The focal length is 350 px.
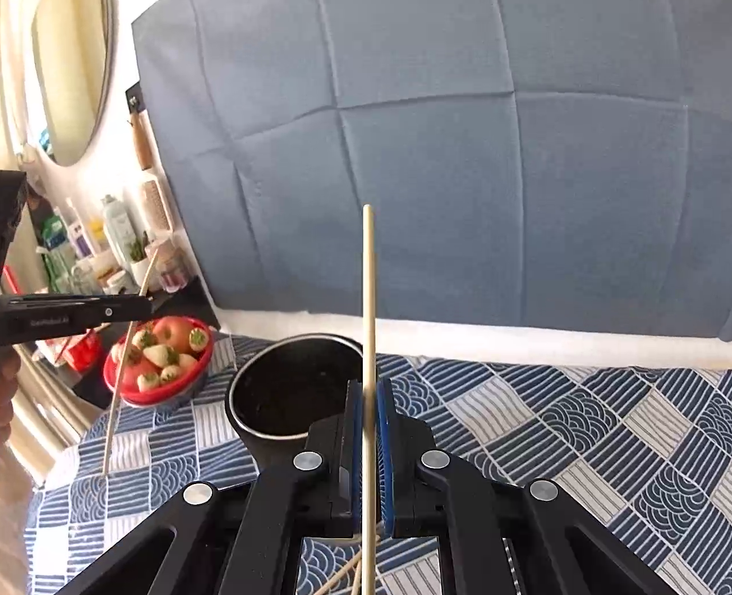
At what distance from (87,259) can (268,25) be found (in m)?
0.724

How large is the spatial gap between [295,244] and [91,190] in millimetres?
636

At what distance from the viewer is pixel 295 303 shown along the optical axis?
597mm

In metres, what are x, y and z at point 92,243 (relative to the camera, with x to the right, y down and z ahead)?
(-0.669, -0.136, 0.669)

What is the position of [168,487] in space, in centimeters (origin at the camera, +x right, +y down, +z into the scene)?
(-23.2, 22.2, 32.4)

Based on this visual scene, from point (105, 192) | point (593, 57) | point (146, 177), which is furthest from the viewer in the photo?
point (105, 192)

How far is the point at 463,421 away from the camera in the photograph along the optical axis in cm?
35.6

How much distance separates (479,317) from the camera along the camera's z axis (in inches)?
18.72

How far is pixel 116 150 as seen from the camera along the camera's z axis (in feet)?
1.850

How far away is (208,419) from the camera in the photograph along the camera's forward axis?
41.7cm

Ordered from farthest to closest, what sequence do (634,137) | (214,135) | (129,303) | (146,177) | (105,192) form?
(105,192) > (146,177) > (214,135) > (634,137) > (129,303)

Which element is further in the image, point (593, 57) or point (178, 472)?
point (178, 472)

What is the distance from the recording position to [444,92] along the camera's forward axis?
0.334 m

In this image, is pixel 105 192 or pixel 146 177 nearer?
pixel 146 177

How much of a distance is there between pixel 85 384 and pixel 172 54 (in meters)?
0.559

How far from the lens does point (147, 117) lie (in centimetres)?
49.7

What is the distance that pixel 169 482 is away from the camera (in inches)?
12.98

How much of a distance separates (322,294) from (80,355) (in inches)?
17.14

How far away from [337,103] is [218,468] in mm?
449

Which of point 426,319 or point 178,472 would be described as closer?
point 178,472

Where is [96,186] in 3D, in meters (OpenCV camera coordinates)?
(-0.659, -0.277, 0.651)

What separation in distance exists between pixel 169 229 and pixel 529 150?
2.024ft

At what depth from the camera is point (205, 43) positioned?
38.4 cm
